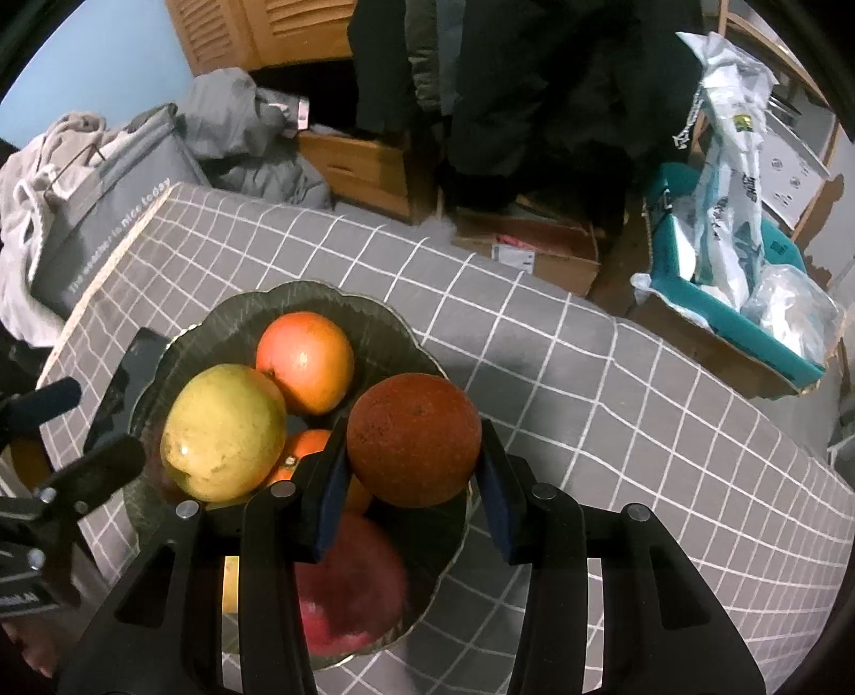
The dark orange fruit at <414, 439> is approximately 40mm in width.
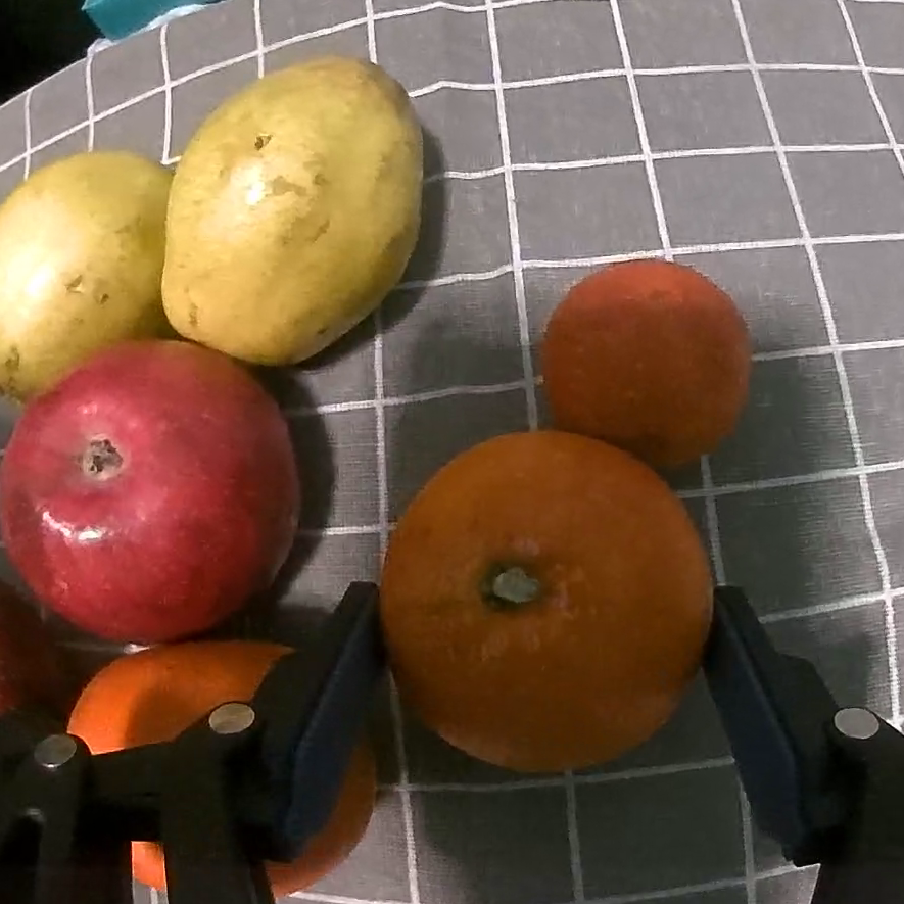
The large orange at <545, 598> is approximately 56mm in width.
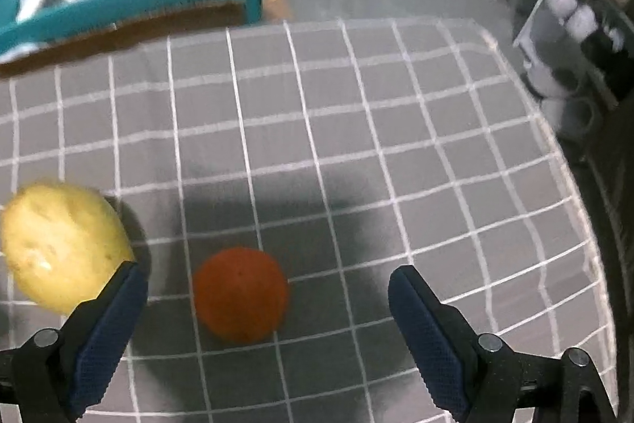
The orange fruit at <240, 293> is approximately 43mm in width.
